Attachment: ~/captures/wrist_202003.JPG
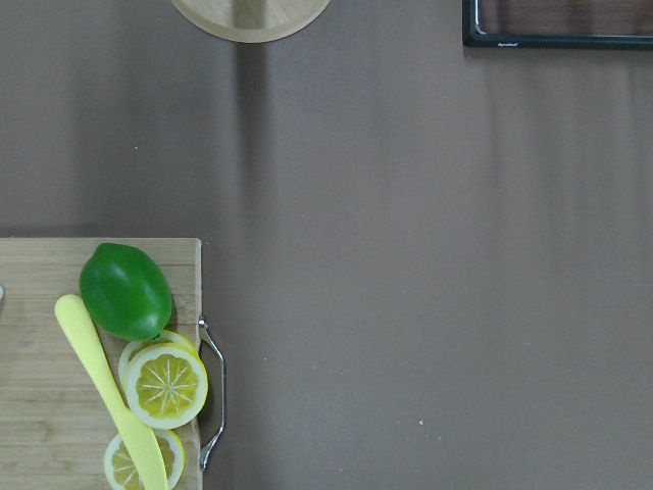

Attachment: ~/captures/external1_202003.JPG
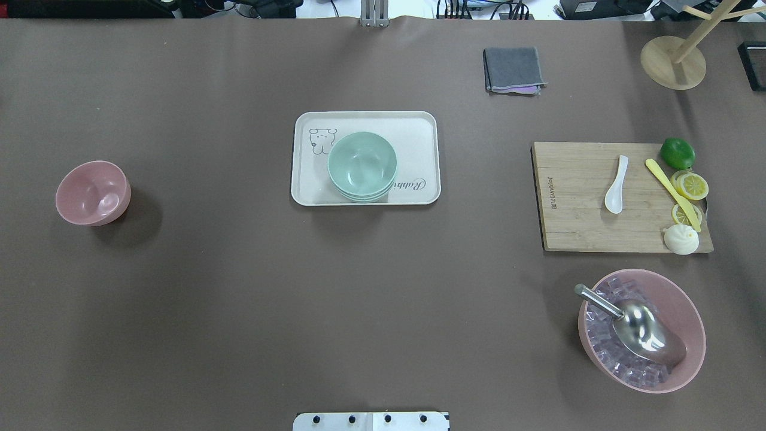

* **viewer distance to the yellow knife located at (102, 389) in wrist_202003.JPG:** 34.2 centimeters
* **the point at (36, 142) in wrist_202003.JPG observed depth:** 36.2 centimeters
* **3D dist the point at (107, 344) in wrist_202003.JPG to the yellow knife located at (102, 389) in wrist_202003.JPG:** 3.2 centimeters
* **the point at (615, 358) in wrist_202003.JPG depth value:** 38.7 centimeters
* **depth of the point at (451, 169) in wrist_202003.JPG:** 38.1 centimeters
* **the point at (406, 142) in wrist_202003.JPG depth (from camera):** 37.9 centimeters
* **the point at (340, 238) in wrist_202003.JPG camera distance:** 37.5 centimeters
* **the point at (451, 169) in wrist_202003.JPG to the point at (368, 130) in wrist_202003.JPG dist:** 7.4 centimeters
